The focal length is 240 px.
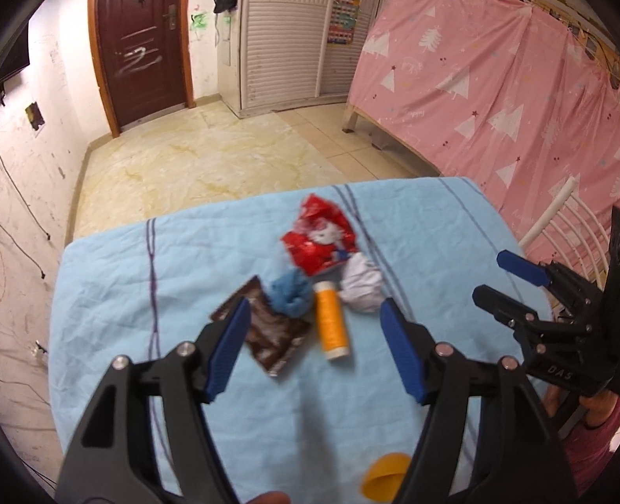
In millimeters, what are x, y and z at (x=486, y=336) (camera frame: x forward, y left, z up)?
(178, -171, -84)

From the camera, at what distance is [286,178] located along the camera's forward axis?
1.385m

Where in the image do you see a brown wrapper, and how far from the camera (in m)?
(268,330), 0.156 m

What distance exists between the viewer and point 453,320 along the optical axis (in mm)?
187

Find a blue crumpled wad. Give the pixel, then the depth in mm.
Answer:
(291, 291), 158 mm

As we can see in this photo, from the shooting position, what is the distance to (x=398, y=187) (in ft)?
0.903

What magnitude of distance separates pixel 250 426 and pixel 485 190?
140.9cm

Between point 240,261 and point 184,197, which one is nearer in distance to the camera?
point 240,261

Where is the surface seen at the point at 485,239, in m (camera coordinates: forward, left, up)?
(0.249, -0.223, 0.014)

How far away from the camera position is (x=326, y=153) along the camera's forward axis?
157.3 cm

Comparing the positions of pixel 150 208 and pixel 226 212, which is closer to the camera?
pixel 226 212

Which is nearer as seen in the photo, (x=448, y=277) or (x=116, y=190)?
(x=448, y=277)

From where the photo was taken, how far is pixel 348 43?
1.607 metres

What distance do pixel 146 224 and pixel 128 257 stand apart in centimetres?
4.1

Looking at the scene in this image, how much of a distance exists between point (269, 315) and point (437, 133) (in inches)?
57.34

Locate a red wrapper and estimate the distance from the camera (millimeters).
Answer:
(321,241), 180 millimeters

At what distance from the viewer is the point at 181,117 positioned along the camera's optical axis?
5.759 ft

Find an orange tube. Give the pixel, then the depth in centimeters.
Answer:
[330, 319], 16.5 centimeters

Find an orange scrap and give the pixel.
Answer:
(385,479)

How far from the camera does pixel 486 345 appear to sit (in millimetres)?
173

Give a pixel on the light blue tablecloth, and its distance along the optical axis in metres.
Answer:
(186, 262), 0.189 metres

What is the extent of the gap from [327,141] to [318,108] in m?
0.630

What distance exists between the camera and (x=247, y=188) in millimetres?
1314
